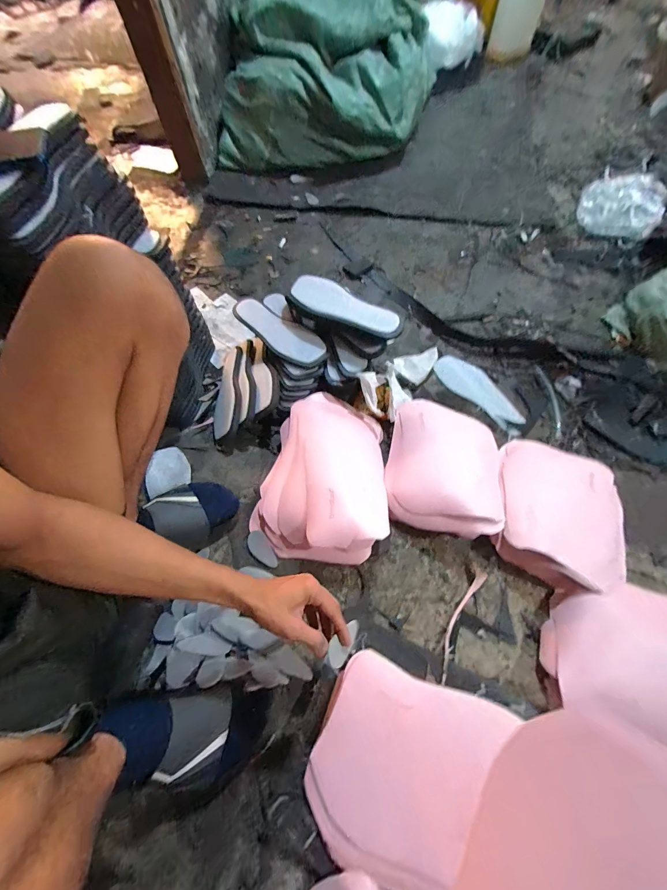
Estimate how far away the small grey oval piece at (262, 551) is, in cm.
56.4
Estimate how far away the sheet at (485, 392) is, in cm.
78.7
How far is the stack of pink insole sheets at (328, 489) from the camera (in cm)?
61.5
